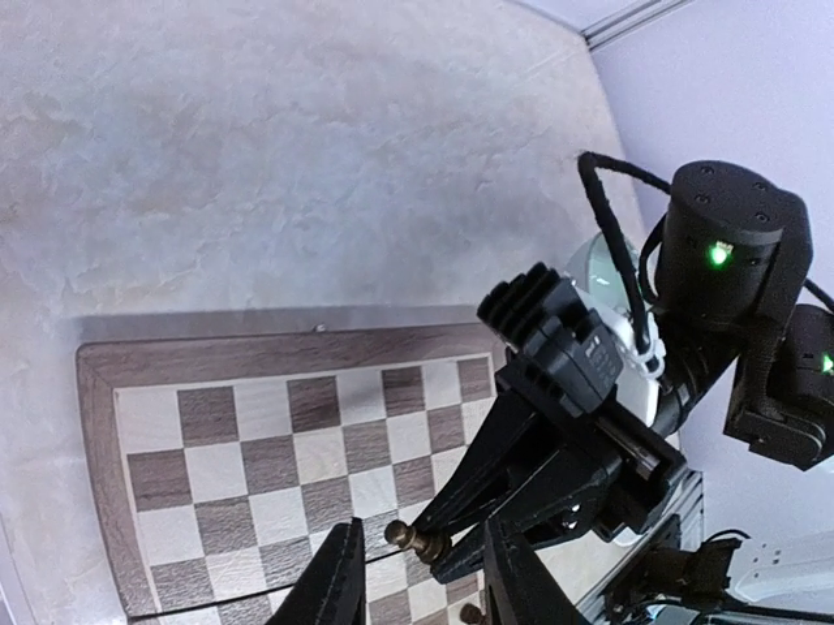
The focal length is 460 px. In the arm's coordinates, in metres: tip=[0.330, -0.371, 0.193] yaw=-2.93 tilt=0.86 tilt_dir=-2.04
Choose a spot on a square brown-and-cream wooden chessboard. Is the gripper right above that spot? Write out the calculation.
Square brown-and-cream wooden chessboard: at (232, 448)
Going straight down, the gripper lands at: (241, 456)
Gap right in the picture ≈ -0.004 m
Gap up in the picture ≈ 0.005 m
Picture right, in the arm's axes = (cos(yaw), sin(yaw)) = (cos(-2.93), sin(-2.93)) = (-0.978, -0.210)
Picture up, in the arm's axes = (-sin(yaw), cos(yaw)) = (0.210, -0.978)
Move = gap right × picture right + gap up × picture up = -0.004 × (-0.978, -0.210) + 0.005 × (0.210, -0.978) = (0.005, -0.004) m
Goal = tip + move = (0.330, -0.371) + (0.005, -0.004) = (0.335, -0.375) m
Distance to move = √(0.005² + (-0.004)²) = 0.006 m
Lined up (within 0.02 m)? 0.006 < 0.02, so yes
